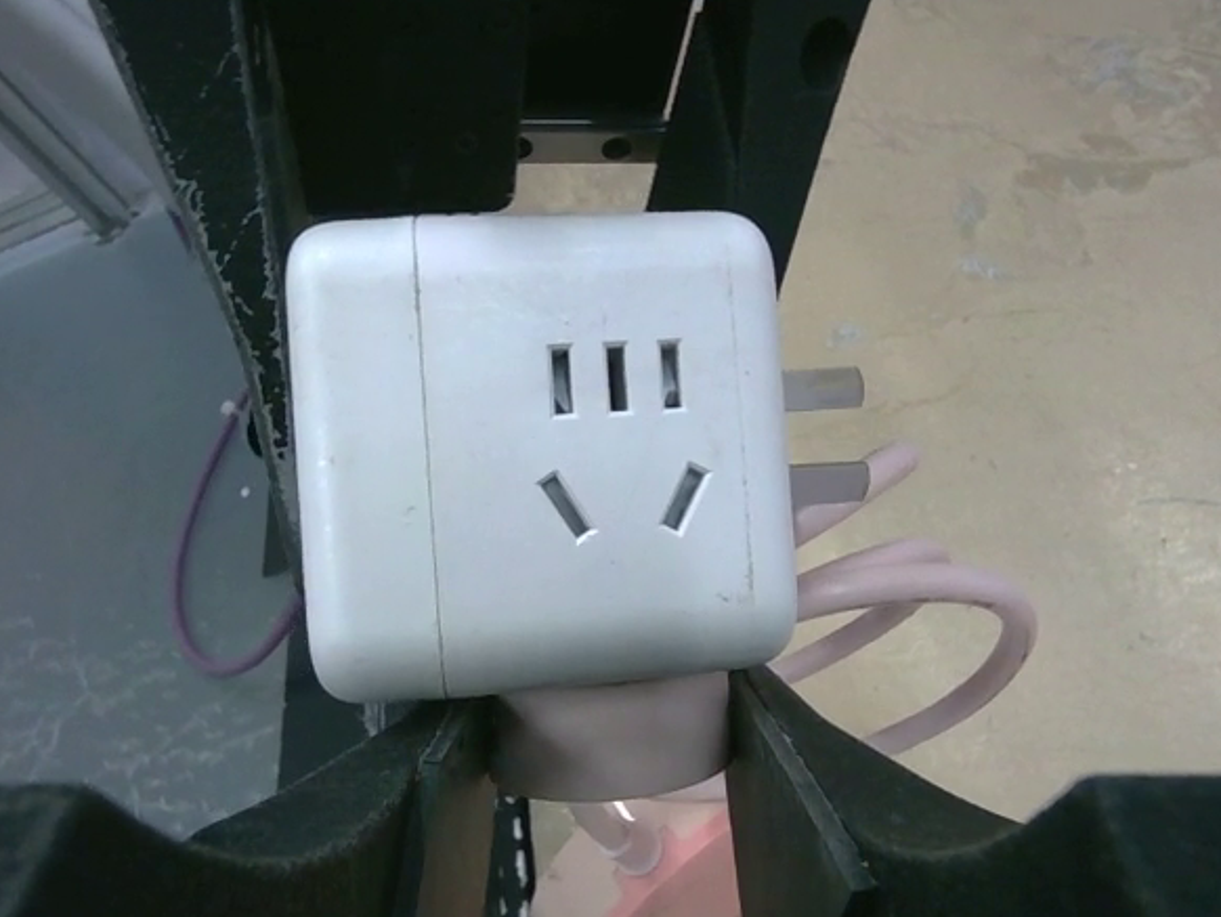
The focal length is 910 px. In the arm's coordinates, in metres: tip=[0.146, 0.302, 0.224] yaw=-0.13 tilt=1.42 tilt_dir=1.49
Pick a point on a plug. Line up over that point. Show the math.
Plug: pixel (544, 441)
Where the gripper would land: (613, 645)
Offset right in the picture ≈ 0.010 m (as if seen from straight overhead; perspective puts the point's pixel left of the landing spot)
Offset up in the picture ≈ -0.001 m
Picture right, in the arm's axes = (cos(yaw), sin(yaw)) = (cos(-0.13), sin(-0.13)) = (0.992, -0.130)
Picture up, in the arm's axes = (-sin(yaw), cos(yaw)) = (0.130, 0.992)
Move = offset right * picture right + offset up * picture up = 0.010 * (0.992, -0.130) + (-0.001) * (0.130, 0.992) = (0.010, -0.002) m
Goal = tip + move = (0.146, 0.302) + (0.010, -0.002) = (0.156, 0.300) m
Length of the move = sqrt(0.010^2 + (-0.002)^2) = 0.010 m
Lined up already (within 0.02 m)? 0.010 < 0.02, so yes
